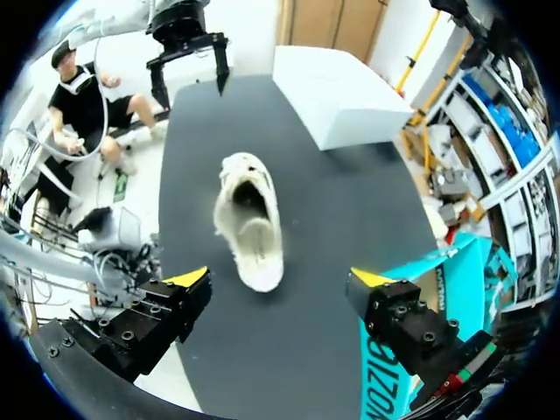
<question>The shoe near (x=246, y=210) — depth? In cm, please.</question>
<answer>Approximately 29.7 centimetres.</answer>
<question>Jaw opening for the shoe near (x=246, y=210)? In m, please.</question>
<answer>Approximately 0.096 metres.</answer>
